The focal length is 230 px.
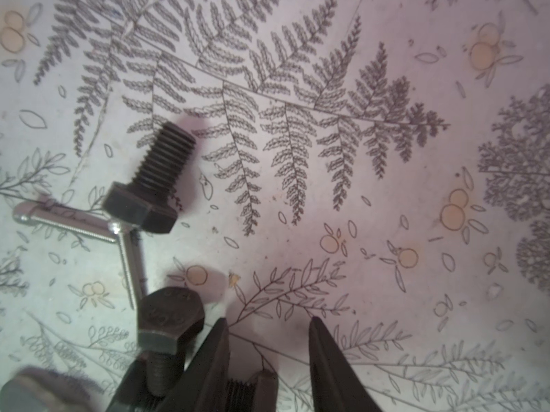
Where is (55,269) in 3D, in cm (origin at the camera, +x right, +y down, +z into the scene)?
(-9.1, 2.5, 9.3)

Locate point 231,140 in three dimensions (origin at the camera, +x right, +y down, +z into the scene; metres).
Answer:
(-0.018, -0.024, 0.092)

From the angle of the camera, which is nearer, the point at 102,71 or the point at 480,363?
the point at 102,71

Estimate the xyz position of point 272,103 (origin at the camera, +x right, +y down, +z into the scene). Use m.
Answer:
(-0.001, -0.038, 0.091)

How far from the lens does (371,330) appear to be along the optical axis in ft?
0.340

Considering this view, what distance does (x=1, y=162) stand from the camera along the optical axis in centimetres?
8.7

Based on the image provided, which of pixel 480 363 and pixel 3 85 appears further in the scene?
pixel 480 363

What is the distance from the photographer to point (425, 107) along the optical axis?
0.310 feet

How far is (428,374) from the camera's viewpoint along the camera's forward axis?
108 mm

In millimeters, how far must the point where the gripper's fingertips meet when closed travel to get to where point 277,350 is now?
12

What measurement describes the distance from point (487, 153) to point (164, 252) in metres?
0.140

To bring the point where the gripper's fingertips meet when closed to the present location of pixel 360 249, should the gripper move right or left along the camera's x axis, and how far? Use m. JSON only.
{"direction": "right", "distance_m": 0.038}

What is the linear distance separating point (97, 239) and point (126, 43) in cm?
7.2

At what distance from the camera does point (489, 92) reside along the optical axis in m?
0.095

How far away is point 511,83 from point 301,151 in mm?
89

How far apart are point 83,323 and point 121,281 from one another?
2.4 cm

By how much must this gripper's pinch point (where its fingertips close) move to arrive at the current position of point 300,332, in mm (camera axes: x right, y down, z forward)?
(13, 2, 6)

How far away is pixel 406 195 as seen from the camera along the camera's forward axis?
3.86 inches

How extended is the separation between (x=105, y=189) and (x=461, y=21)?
154 mm

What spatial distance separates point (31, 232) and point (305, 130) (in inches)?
4.60

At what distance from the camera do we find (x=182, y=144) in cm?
7.9

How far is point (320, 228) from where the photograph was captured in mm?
97

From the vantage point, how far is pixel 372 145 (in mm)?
95

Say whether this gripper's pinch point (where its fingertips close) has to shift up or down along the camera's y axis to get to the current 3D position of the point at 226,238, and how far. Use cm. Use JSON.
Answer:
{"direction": "up", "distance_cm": 3.7}
